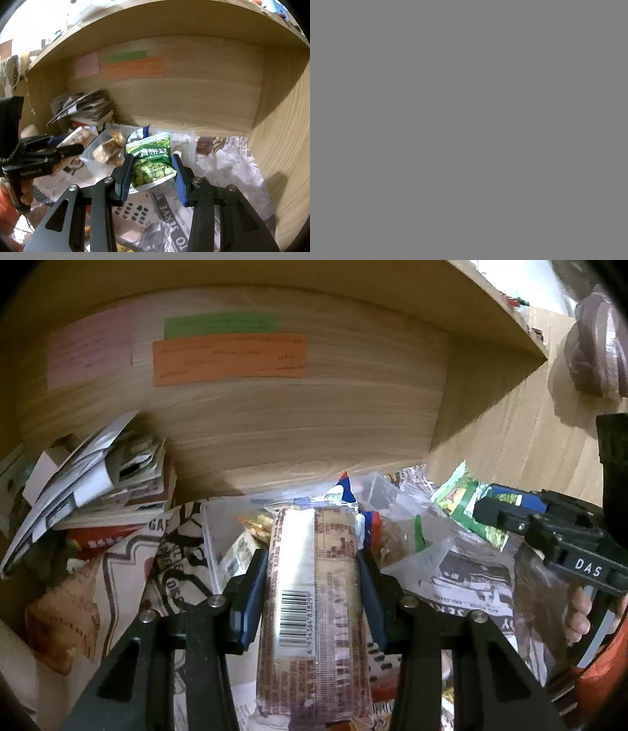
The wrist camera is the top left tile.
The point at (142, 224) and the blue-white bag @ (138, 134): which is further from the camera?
the blue-white bag @ (138, 134)
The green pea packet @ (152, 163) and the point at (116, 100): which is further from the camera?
the point at (116, 100)
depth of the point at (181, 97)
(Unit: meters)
0.346 meters
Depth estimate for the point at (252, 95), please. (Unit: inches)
10.1 inches
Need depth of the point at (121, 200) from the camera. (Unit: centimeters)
6.5 centimeters
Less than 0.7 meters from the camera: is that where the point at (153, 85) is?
yes
